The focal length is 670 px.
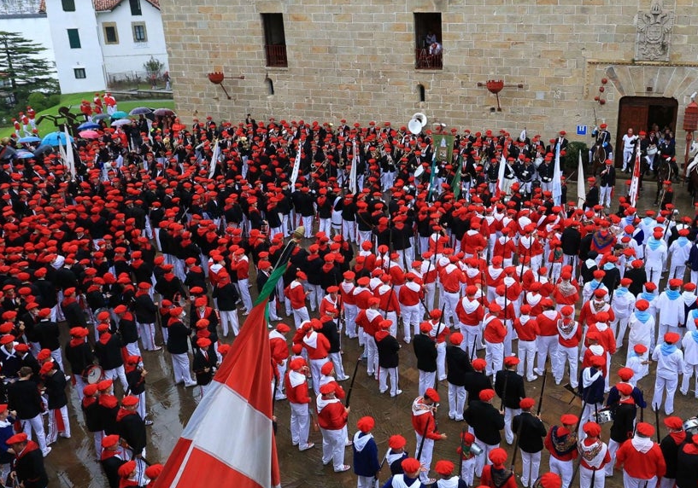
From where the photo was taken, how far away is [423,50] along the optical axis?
2347 centimetres

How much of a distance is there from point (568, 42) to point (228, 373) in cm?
1895

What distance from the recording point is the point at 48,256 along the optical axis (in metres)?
13.7

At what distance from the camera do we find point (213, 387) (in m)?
4.84

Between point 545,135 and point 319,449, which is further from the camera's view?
point 545,135

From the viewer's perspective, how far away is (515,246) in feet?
47.4

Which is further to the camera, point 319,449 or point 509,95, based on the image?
point 509,95

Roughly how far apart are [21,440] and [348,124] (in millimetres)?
18376

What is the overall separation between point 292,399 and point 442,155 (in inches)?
549

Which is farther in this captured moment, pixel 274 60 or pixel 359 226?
pixel 274 60

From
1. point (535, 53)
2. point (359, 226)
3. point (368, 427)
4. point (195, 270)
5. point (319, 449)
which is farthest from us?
point (535, 53)

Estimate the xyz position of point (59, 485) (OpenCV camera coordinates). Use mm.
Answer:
(-4152, 3474, 9978)

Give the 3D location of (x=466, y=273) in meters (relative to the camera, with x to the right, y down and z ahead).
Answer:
(2.19, 0.55, 12.30)

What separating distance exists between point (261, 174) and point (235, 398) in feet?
48.7

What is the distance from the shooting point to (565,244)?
1382 centimetres

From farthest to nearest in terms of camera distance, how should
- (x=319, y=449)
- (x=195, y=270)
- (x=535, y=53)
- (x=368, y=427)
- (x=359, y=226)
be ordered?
1. (x=535, y=53)
2. (x=359, y=226)
3. (x=195, y=270)
4. (x=319, y=449)
5. (x=368, y=427)

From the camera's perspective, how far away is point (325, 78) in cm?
2504

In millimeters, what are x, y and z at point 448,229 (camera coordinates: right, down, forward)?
(2402, -362, 15957)

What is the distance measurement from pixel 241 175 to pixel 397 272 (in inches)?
363

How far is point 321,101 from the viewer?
1001 inches

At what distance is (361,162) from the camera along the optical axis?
20.5m

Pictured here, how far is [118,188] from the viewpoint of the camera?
740 inches

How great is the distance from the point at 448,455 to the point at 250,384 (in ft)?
18.9
